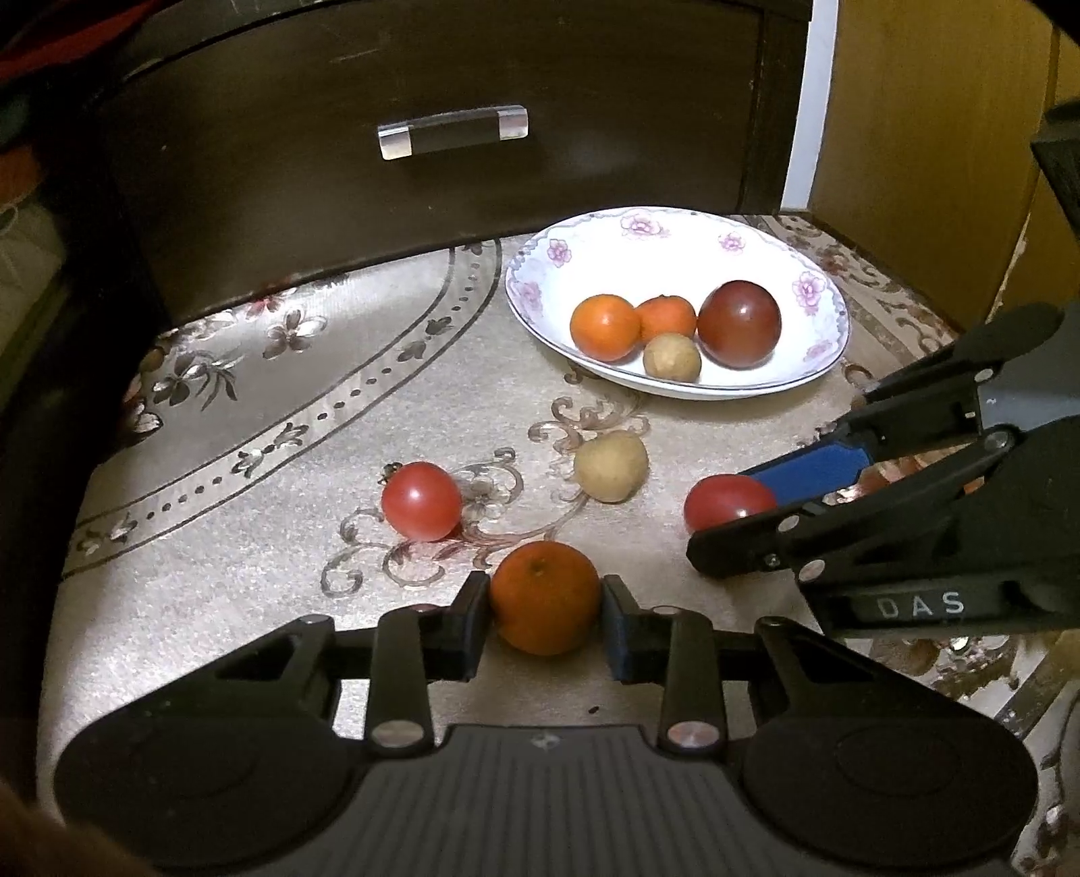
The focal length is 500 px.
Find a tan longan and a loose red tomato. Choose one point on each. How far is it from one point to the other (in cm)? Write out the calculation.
Tan longan: at (611, 466), depth: about 17.9 cm
Loose red tomato: at (422, 501), depth: about 16.9 cm
Offset across the image: about 6.7 cm
Depth offset = 17.9 - 16.9 = 1.0 cm
Distance = sqrt(offset across the image^2 + depth offset^2) = sqrt(6.7^2 + 1.0^2) = 6.8 cm
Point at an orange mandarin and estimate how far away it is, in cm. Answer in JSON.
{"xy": [544, 598], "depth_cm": 13.6}
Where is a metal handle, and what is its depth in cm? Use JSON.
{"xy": [453, 132], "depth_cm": 24.1}
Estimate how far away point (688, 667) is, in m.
0.079
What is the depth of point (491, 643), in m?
0.155
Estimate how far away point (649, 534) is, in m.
0.182
